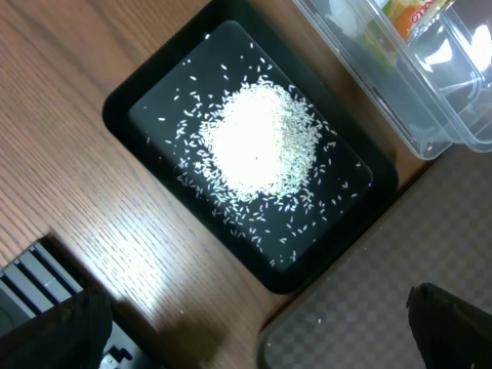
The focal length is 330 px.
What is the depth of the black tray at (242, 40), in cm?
36.8
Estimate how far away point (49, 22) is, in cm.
34.5
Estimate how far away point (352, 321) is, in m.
0.394
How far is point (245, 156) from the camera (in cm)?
37.1
